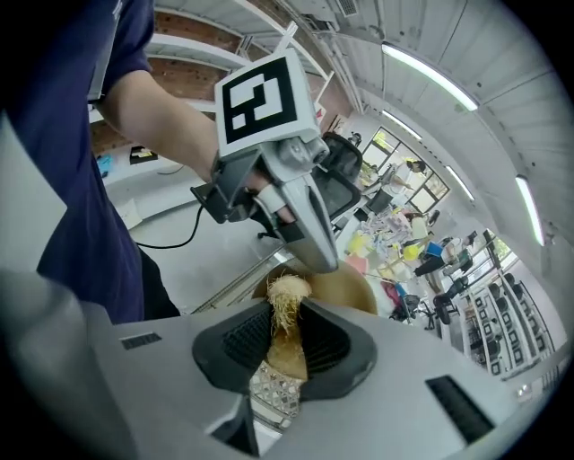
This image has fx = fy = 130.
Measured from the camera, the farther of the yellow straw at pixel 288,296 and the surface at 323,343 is the yellow straw at pixel 288,296.
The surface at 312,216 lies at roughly 11.6cm from the camera.
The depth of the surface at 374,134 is 338.3cm.
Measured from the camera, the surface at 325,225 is 15.2cm away.
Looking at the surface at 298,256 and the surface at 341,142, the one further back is the surface at 341,142.
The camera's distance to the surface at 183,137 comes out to 10.2cm.
